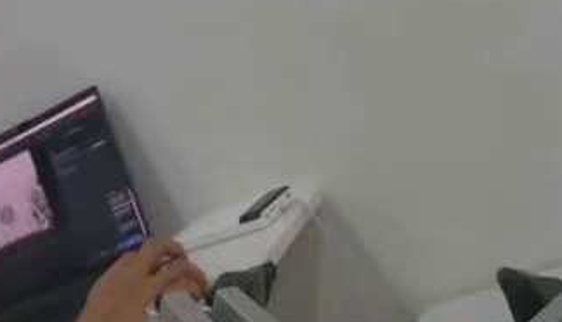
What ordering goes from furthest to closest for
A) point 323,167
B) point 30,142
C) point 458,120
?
point 30,142
point 323,167
point 458,120

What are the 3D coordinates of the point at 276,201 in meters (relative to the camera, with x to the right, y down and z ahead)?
(-0.003, 0.049, 0.707)

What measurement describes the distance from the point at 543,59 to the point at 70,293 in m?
0.677

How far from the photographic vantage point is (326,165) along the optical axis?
735mm

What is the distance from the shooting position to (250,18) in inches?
27.79

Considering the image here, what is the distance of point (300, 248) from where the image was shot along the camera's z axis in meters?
0.789

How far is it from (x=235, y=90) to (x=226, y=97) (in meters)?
0.017

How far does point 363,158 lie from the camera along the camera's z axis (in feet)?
2.343

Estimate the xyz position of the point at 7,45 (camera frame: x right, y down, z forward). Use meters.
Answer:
(-0.374, -0.161, 0.845)

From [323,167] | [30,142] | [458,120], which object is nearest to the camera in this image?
[458,120]

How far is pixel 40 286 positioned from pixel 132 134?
0.272 metres

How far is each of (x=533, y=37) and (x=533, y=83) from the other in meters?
0.053

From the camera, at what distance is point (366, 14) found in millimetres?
653

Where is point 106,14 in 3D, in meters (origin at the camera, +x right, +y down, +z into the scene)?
(-0.224, -0.191, 0.775)

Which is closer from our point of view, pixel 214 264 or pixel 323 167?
pixel 214 264

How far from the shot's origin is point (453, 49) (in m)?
0.630

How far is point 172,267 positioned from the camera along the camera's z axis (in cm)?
53.9

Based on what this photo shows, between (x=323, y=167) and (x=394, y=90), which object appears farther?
(x=323, y=167)

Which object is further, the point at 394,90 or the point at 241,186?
the point at 241,186

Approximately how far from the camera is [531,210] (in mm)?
658

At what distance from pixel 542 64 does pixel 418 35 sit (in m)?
0.143

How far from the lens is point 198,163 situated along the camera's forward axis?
801 mm

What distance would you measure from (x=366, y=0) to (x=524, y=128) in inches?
9.33
